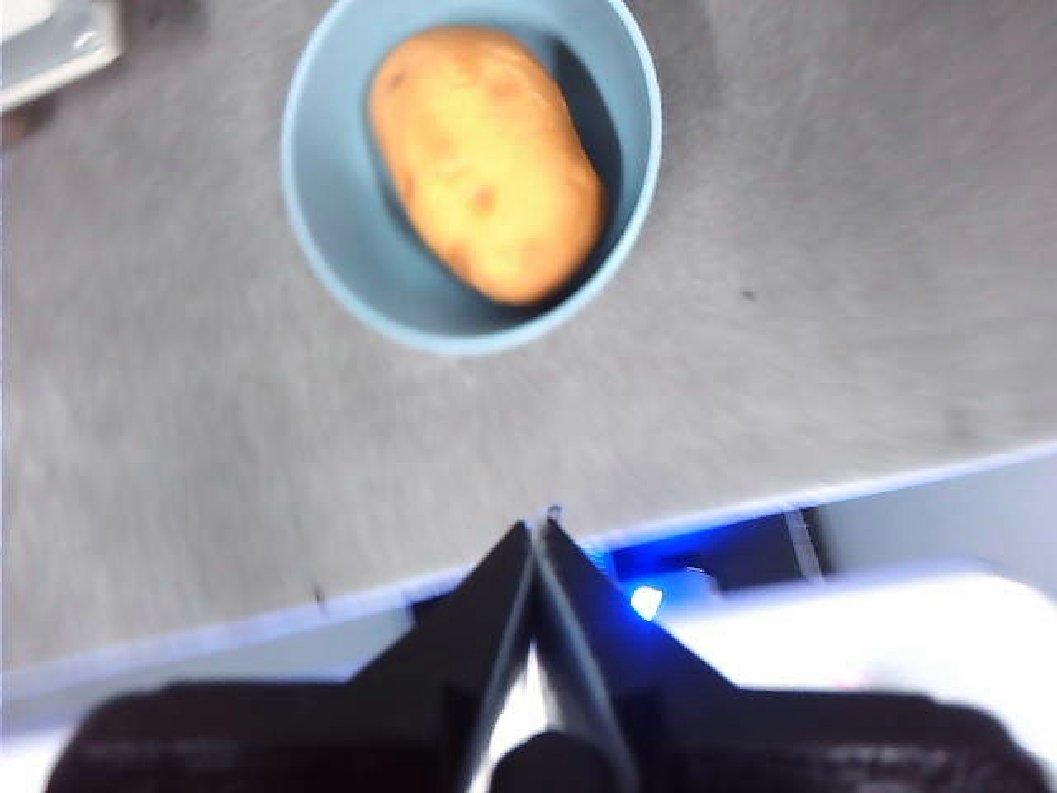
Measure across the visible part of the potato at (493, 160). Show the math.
Real size: about 5.9 cm
Edges: (400, 201), (574, 125)
Size in the image = sqrt((574 - 400)^2 + (201 - 125)^2) = 190 px
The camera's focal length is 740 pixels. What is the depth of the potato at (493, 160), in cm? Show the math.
Depth = focal length * real size / size in the image = 740 * 5.9 / 190 = 23.0 cm
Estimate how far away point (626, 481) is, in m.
0.271
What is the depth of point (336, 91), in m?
0.246
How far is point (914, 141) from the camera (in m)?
0.239
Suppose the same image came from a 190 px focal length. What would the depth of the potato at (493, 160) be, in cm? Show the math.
Depth = focal length * real size / size in the image = 190 * 5.9 / 190 = 5.9 cm
